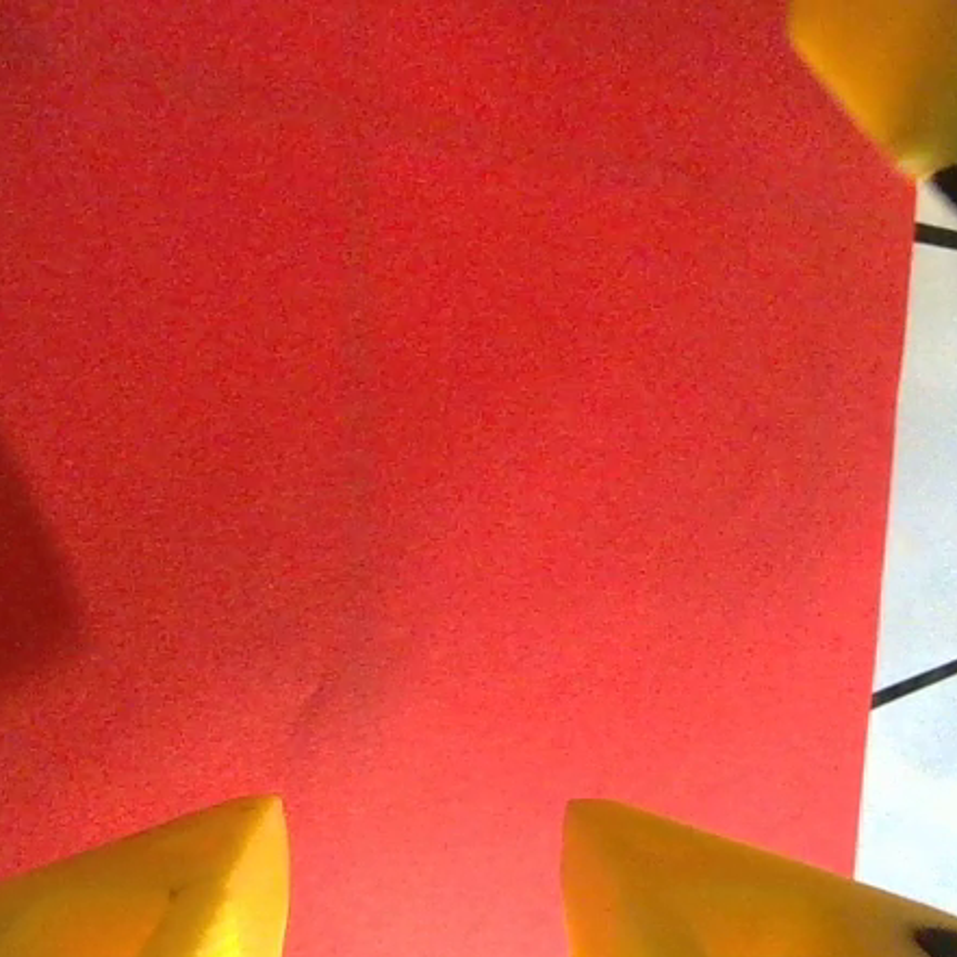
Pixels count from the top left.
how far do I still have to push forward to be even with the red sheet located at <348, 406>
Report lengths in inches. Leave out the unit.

1.2

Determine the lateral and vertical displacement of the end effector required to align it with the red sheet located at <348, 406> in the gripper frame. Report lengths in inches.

left 0.3 / up 1.5

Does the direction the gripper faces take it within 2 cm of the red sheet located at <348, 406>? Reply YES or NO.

NO.

